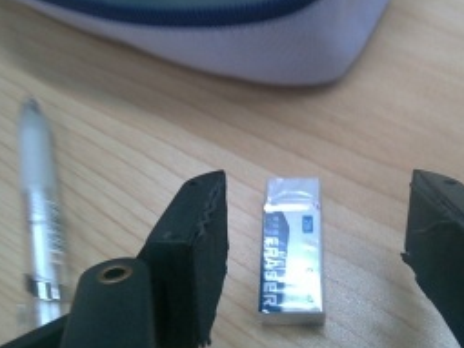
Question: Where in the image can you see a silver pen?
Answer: (40, 225)

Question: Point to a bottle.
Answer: I'd need a view that shows the bottle, and this one doesn't.

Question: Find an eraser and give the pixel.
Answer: (292, 250)

